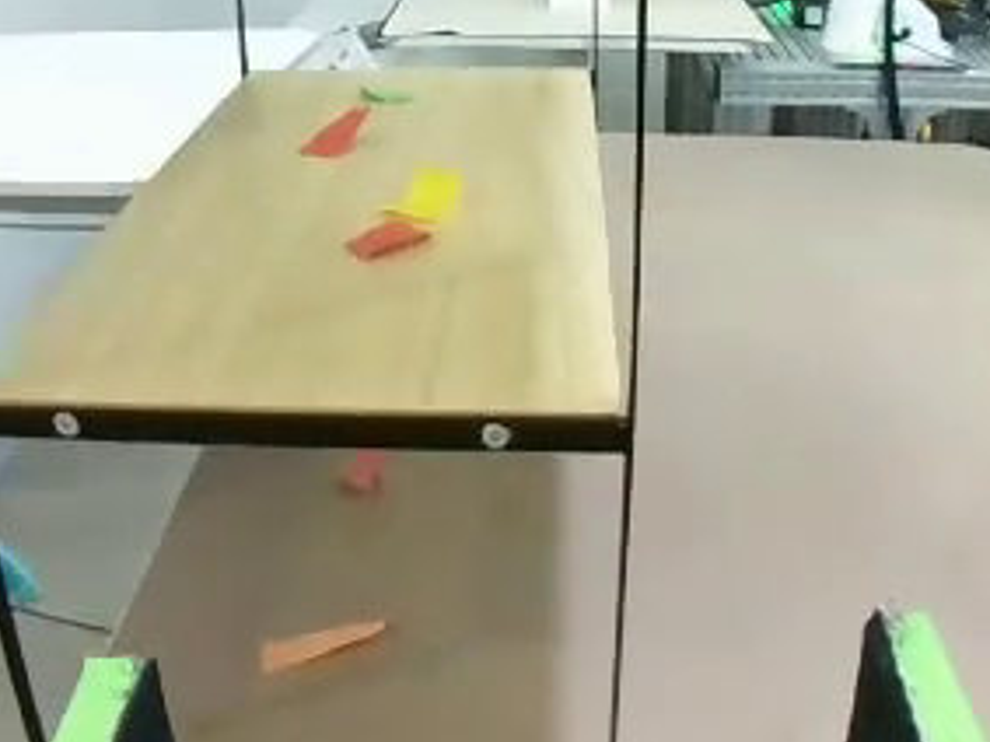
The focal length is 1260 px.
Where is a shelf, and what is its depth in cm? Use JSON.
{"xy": [313, 306], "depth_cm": 42.1}
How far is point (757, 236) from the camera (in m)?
0.907
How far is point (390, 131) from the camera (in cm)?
60.2
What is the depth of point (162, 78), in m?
1.391
